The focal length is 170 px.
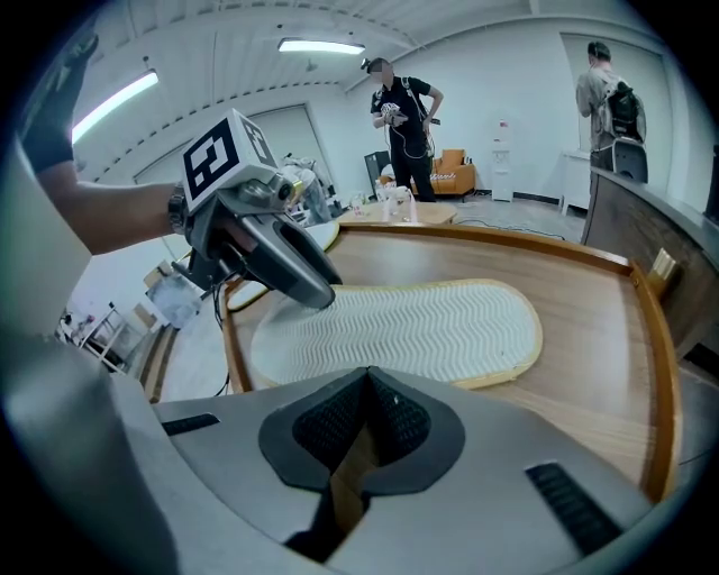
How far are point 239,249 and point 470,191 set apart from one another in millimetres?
3238

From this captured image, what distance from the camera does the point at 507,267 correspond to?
0.139 m

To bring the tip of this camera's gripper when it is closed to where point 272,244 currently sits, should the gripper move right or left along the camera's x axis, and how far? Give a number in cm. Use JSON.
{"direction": "left", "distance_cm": 6.7}

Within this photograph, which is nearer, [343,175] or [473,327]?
[473,327]

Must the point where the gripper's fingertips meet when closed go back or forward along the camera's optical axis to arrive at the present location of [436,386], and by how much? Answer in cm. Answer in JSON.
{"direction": "back", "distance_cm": 3.2}

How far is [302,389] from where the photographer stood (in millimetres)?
75

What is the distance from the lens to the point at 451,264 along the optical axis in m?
0.172

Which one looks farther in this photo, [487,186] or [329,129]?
[329,129]

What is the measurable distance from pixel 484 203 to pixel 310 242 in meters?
2.705

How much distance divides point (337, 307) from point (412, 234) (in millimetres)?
162

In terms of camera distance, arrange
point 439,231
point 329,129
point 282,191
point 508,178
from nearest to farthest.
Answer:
point 282,191
point 439,231
point 508,178
point 329,129

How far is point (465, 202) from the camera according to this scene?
2.154 m

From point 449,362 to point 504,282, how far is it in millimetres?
90

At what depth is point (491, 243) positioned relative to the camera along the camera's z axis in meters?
0.170

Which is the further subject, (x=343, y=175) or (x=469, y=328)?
(x=343, y=175)

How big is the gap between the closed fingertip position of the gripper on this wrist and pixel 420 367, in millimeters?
43

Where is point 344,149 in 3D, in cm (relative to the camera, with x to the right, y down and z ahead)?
(-52.0, -294.5, 307.0)

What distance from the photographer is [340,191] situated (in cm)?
344.1

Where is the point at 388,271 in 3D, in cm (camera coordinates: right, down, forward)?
(2.4, -1.8, 20.3)

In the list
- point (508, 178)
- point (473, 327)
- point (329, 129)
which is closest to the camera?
point (473, 327)

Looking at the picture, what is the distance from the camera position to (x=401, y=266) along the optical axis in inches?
7.87

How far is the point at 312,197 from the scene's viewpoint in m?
2.000

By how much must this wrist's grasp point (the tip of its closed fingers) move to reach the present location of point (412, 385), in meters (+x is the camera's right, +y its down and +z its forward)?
(0.030, -0.002, -0.028)

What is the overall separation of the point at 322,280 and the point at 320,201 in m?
2.343

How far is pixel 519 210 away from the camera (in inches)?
63.20

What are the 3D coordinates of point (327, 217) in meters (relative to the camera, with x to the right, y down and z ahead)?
(-0.597, -1.008, 2.341)

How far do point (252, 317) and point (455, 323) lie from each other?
0.886 ft
